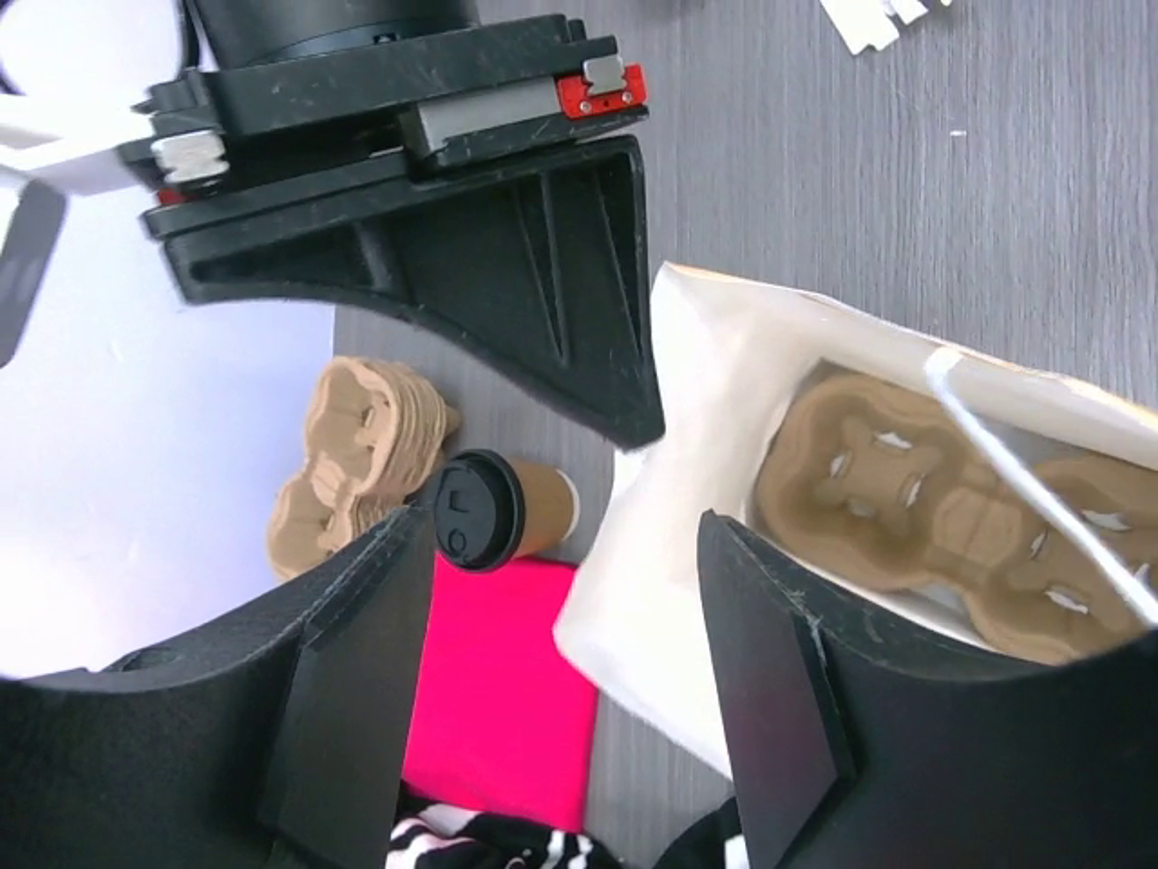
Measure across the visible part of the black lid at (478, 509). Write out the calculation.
Physical size ≈ 8.3 cm
Endpoints: (478, 451), (478, 571)
Apparent size = 571 - 451 = 120 px
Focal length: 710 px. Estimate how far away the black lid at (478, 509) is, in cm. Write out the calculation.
Distance from the camera = focal length * physical size / apparent size = 710 * 8.3 / 120 = 49.1 cm
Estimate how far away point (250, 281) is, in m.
0.131
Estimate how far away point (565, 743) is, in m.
0.544
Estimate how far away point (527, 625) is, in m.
0.563
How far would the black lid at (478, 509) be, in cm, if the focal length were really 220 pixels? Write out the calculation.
Distance from the camera = focal length * physical size / apparent size = 220 * 8.3 / 120 = 15.2 cm
